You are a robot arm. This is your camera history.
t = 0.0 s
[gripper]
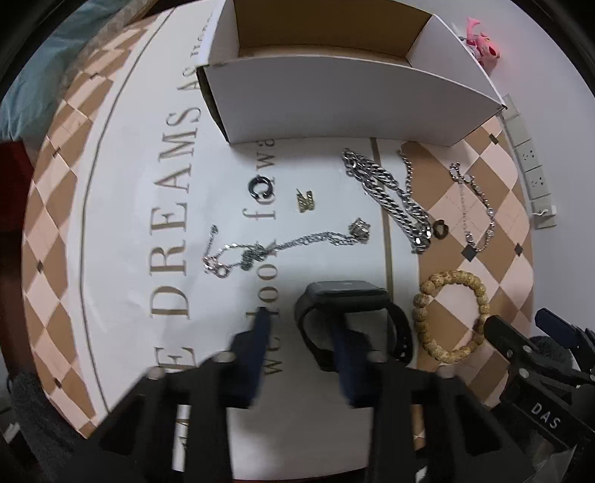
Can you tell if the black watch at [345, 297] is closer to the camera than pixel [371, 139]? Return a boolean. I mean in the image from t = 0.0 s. True
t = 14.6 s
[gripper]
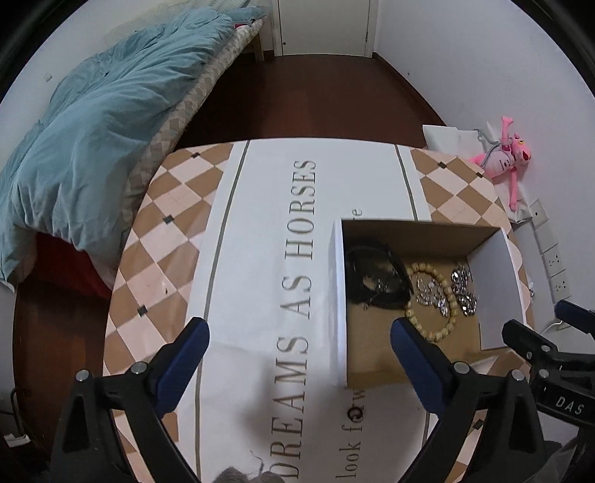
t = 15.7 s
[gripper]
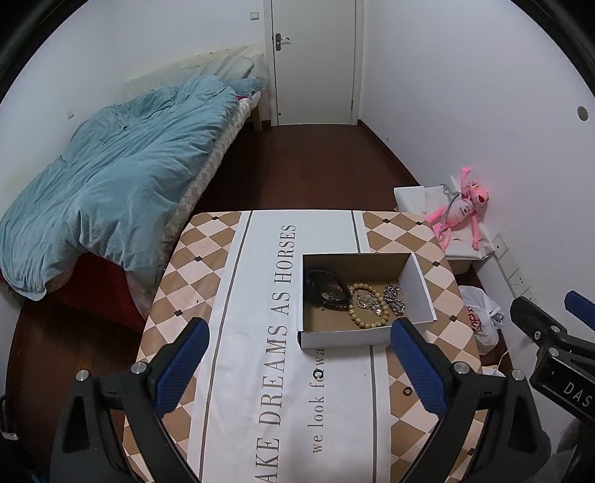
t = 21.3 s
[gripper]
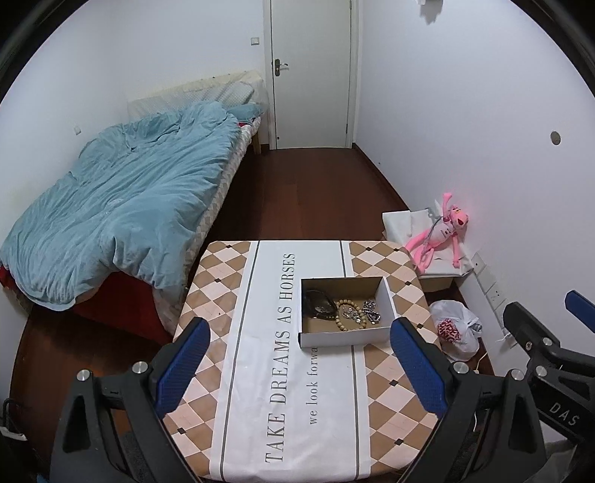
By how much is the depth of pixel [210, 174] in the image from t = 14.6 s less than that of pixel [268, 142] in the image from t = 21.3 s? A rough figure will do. 215 cm.
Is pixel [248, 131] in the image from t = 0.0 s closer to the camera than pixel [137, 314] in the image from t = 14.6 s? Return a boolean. True
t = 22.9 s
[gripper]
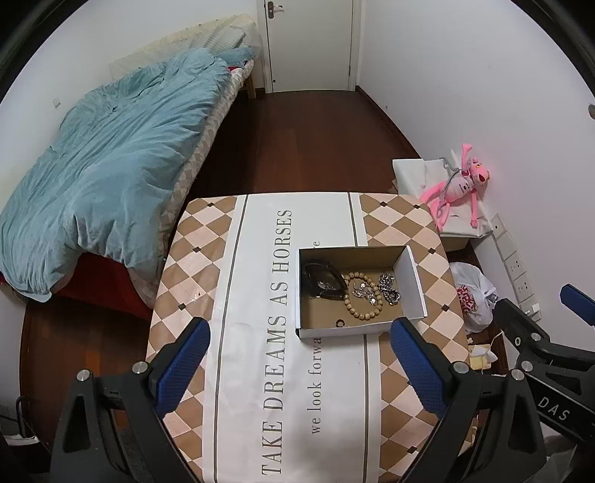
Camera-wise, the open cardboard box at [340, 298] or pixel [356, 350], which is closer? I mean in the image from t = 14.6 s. The open cardboard box at [340, 298].
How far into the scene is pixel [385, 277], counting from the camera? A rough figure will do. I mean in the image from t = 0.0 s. 14 cm.
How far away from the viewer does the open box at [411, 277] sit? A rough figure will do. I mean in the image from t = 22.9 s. 32 cm.
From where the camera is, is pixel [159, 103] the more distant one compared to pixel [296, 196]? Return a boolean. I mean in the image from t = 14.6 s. True
